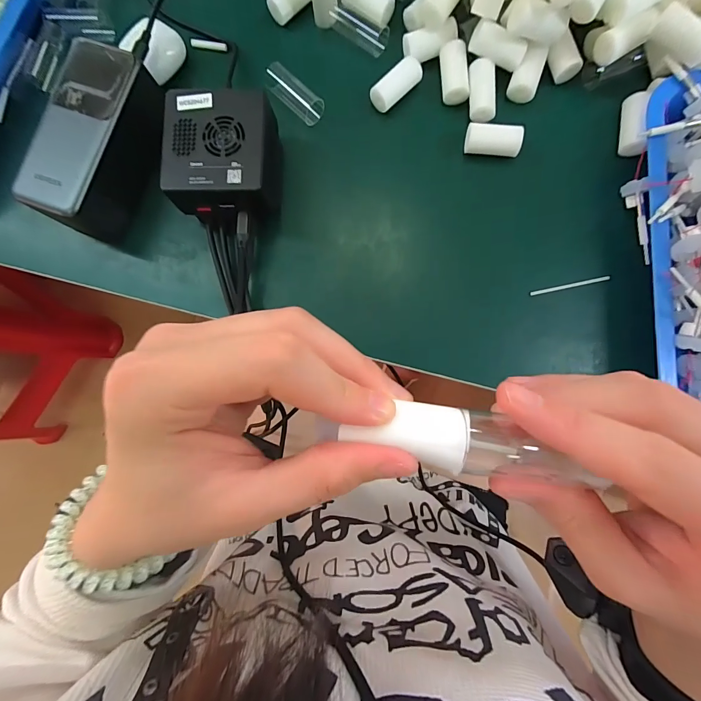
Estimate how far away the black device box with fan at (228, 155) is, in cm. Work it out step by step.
Edge pixels: (205, 90), (205, 220)
Actual span ≈ 10.0 cm
Span in pixels = 220 - 90 = 130 px
Focal length ≈ 360 px
Depth = focal length * actual span / span in pixels = 360 * 10.0 / 130 = 27.7 cm
